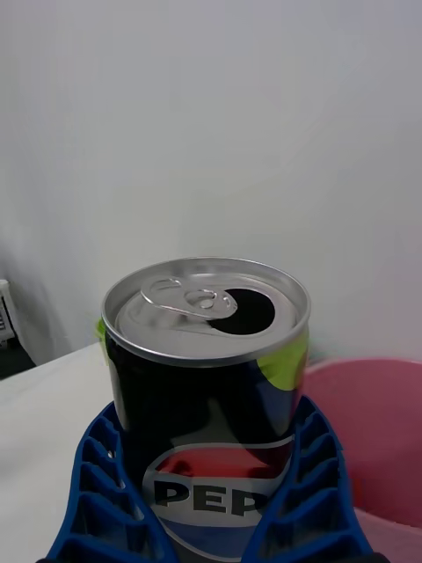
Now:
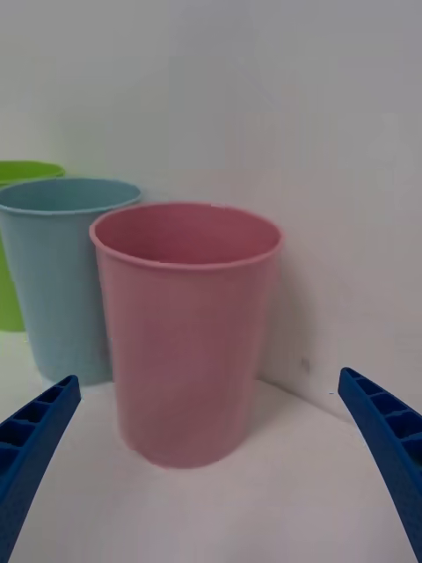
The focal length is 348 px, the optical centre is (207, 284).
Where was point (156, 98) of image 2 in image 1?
[308, 235]
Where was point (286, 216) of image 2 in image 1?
out of view
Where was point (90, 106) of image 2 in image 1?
[231, 243]
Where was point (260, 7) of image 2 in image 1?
out of view
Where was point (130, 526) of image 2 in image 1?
out of view
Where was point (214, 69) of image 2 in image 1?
[381, 204]
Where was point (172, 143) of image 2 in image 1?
[331, 281]
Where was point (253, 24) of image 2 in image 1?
out of view
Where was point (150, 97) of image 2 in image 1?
[300, 234]
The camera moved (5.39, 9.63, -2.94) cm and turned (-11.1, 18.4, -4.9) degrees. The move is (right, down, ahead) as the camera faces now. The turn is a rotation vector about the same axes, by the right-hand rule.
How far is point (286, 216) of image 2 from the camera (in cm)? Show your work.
In image 1: out of view, so can't triangulate
Depth ≈ 35.7 cm
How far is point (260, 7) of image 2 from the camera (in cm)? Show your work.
In image 1: out of view, so can't triangulate
Depth ≈ 30.2 cm
